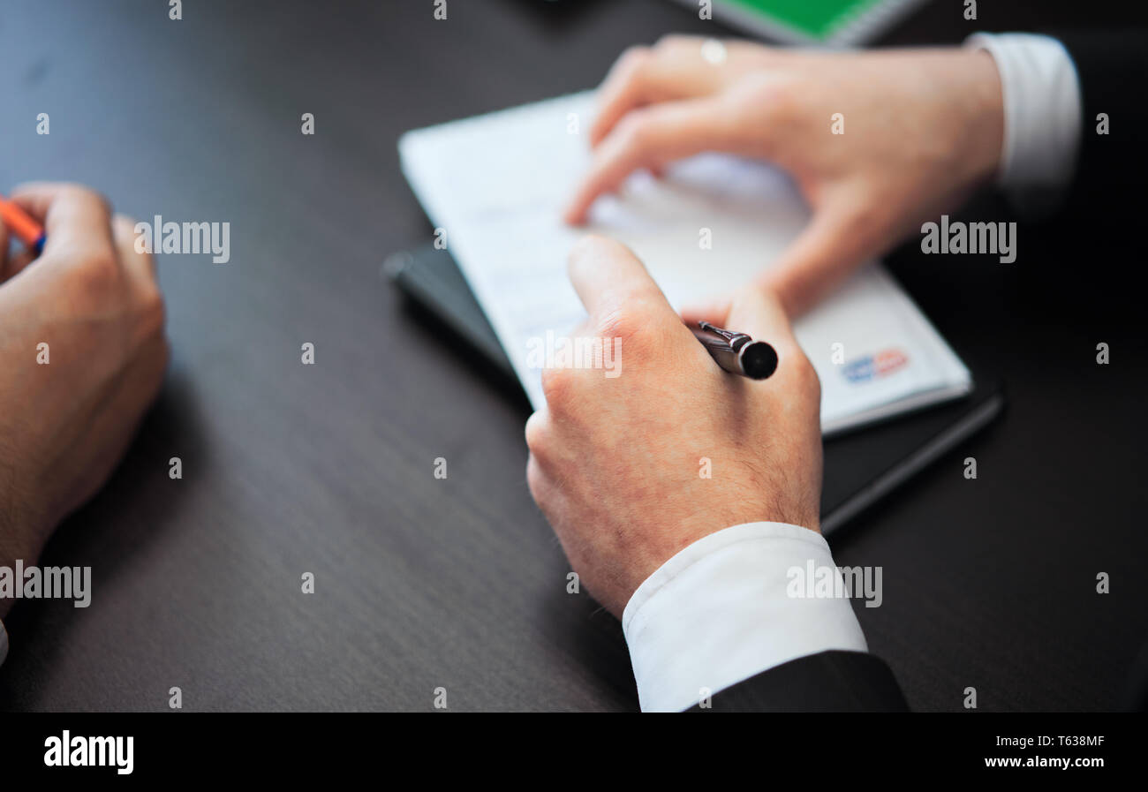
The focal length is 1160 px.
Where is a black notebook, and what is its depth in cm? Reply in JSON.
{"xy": [846, 451], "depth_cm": 43.4}
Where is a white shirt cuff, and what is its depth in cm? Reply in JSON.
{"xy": [733, 614], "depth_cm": 35.7}
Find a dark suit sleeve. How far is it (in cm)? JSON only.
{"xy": [815, 688], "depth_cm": 35.0}
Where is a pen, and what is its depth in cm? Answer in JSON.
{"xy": [737, 351], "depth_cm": 35.7}
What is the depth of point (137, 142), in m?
0.56
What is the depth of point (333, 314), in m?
0.49
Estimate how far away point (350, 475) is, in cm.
44.4
